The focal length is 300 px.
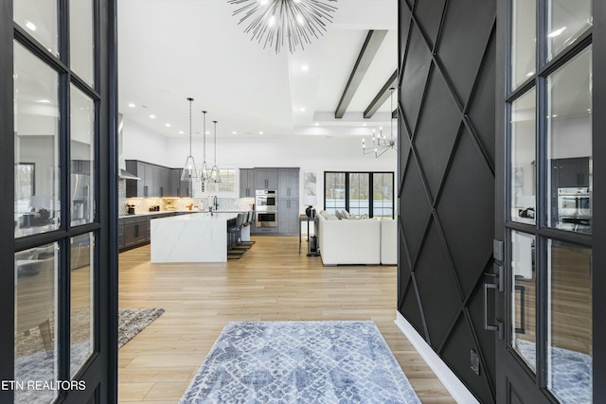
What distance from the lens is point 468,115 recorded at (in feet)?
5.67

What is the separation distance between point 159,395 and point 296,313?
1.51m

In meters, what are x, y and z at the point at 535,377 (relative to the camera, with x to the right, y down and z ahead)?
(0.72, 0.55, 0.92)

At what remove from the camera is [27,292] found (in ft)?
2.43

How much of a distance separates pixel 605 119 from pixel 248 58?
3995 mm

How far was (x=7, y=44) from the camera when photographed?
1.96 feet

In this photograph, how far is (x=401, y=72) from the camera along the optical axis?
293cm

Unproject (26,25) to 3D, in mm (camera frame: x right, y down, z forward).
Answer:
(-656, -420, 701)

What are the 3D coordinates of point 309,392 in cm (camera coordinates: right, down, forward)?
(4, 122, 190)

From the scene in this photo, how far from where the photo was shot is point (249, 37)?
137 inches

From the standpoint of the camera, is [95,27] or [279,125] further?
[279,125]

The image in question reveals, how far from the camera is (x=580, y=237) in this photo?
0.73 meters

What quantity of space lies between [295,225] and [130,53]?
6.40 m

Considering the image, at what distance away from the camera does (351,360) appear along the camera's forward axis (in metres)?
2.24

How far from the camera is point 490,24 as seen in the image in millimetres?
1522

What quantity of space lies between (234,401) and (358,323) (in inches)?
56.7

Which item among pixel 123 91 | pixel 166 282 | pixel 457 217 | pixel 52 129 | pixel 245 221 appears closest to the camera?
pixel 52 129

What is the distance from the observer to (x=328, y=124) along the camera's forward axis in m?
8.20

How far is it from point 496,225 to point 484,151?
0.58 meters

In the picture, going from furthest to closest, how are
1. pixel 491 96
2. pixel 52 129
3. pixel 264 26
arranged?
pixel 264 26 > pixel 491 96 > pixel 52 129

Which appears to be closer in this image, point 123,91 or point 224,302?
point 224,302

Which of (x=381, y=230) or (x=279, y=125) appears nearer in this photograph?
(x=381, y=230)

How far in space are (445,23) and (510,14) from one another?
110 cm
